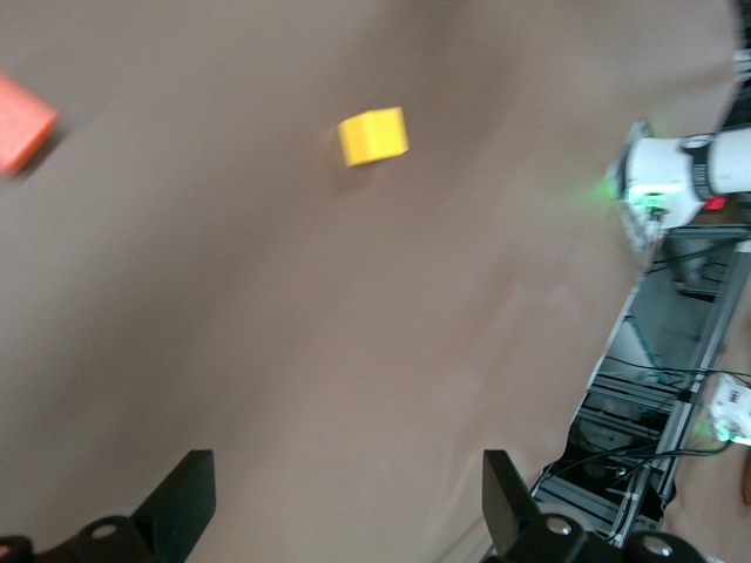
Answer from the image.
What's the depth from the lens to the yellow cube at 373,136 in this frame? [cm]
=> 50.8 cm
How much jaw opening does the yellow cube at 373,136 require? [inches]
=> 2.1 in
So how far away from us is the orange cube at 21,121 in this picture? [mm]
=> 324 mm
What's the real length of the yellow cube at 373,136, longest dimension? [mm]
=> 77 mm
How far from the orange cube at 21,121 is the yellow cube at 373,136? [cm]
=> 31.5 cm
